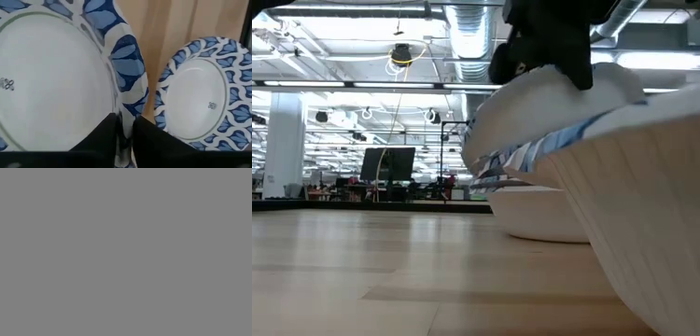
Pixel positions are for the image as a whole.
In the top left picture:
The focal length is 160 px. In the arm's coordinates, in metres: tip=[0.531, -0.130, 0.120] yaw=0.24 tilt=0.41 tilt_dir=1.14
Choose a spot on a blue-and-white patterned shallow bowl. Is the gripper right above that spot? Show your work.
Blue-and-white patterned shallow bowl: at (46, 80)
Going straight down, the gripper lands at: (93, 103)
Error right in the image: about -0.056 m
Error up in the image: about 0.030 m
Image right, in the arm's axes = (cos(yaw), sin(yaw)) = (cos(0.24), sin(0.24)) = (0.971, 0.238)
Image up, in the arm's axes = (-sin(yaw), cos(yaw)) = (-0.238, 0.971)
Move = error right * image right + error up * image up = -0.056 * (0.971, 0.238) + 0.030 * (-0.238, 0.971) = (-0.062, 0.016) m
Target = tip + move = (0.531, -0.130) + (-0.062, 0.016) = (0.469, -0.114) m
Length of the move = sqrt((-0.062)^2 + 0.016^2) = 0.064 m
Lined up (within 0.02 m)? 0.064 >= 0.02, so no
